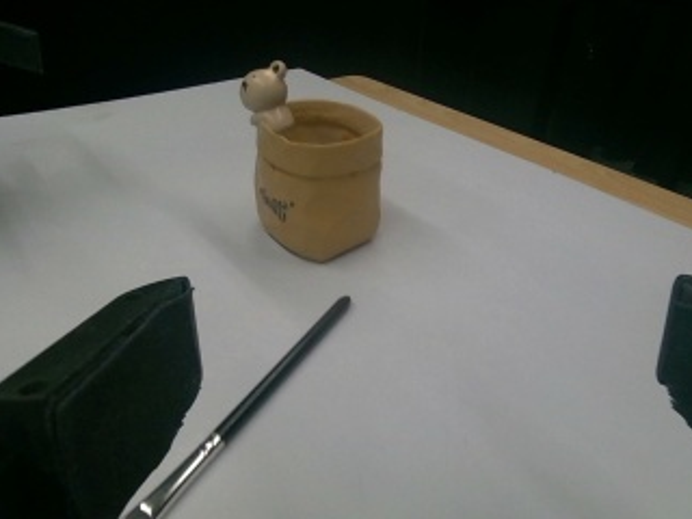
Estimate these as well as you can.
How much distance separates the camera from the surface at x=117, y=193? 36.2 centimetres.
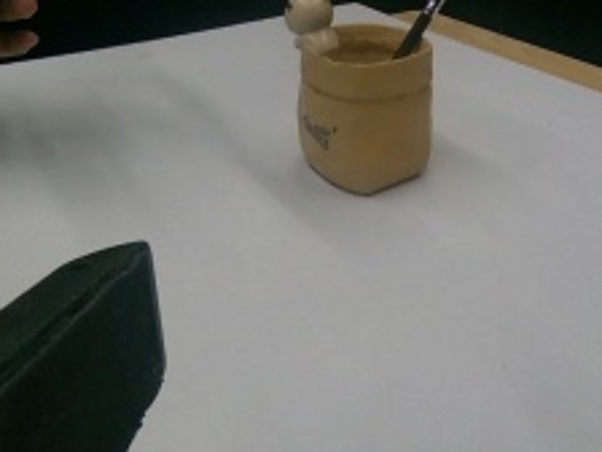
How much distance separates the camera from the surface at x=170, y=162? 38.8 centimetres.
